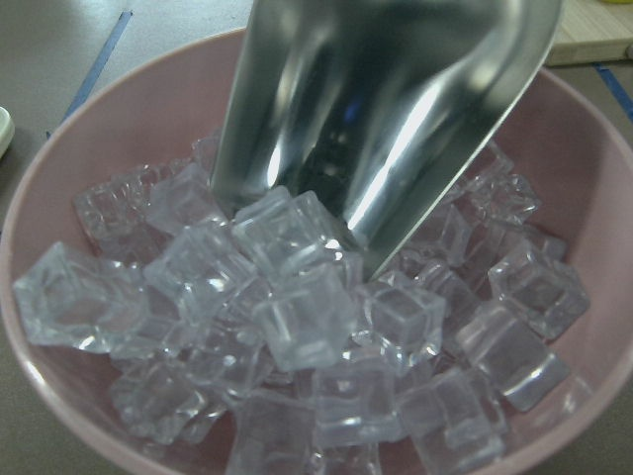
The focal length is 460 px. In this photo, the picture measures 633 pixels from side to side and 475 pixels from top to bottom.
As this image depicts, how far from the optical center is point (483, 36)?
0.144 meters

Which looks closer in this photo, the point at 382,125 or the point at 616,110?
the point at 382,125

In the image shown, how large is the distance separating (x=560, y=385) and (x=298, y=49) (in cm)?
13.1

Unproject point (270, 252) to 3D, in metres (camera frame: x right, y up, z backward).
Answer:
(-0.014, -0.004, -0.140)

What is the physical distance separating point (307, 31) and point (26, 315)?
0.398 feet

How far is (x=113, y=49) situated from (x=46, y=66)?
0.056 m

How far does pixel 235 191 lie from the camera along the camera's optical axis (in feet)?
0.540

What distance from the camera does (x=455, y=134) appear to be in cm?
15.2

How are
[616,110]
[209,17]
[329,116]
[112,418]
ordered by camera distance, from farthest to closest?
[209,17], [616,110], [329,116], [112,418]

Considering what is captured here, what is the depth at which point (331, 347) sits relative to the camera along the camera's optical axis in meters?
0.127

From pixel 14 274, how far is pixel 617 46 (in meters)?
0.410

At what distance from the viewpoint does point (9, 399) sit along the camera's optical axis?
206 mm

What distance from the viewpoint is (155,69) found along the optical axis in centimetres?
19.7

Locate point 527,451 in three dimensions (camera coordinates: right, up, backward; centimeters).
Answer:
(4.6, -4.6, -9.9)

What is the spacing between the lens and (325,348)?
12.8 centimetres

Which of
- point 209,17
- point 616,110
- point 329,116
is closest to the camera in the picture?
point 329,116

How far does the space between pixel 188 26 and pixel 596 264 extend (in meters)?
0.395

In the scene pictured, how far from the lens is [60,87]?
0.366 m

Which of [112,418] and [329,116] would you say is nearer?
[112,418]

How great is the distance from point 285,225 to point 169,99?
0.101 m

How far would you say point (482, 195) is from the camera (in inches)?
7.73

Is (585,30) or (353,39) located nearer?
(353,39)

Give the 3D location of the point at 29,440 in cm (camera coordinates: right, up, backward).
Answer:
(-12.3, -8.6, -19.5)
